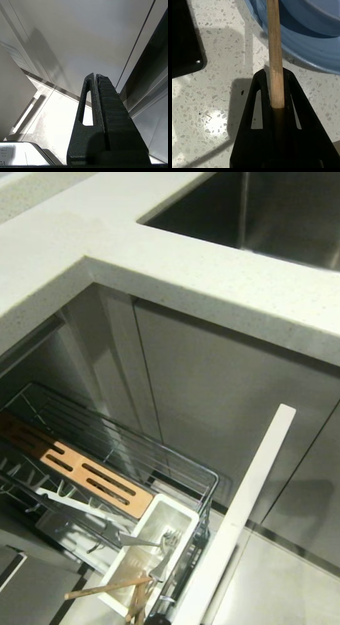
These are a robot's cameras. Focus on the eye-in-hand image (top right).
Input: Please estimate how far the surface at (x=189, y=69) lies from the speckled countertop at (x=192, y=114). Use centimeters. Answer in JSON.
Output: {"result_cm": 4.3}
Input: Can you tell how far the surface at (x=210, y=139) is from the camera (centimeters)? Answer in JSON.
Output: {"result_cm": 17.0}
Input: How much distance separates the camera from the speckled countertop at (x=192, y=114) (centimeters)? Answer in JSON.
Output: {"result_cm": 17.1}
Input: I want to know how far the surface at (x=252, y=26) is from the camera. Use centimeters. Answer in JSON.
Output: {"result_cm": 17.2}
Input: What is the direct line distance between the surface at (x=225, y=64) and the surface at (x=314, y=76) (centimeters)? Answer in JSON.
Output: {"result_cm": 8.9}
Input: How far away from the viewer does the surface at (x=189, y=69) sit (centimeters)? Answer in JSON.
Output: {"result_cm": 16.6}
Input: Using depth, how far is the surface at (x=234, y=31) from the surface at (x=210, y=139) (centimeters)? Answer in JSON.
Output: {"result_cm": 10.8}
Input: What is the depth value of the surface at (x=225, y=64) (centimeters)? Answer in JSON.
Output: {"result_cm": 17.2}
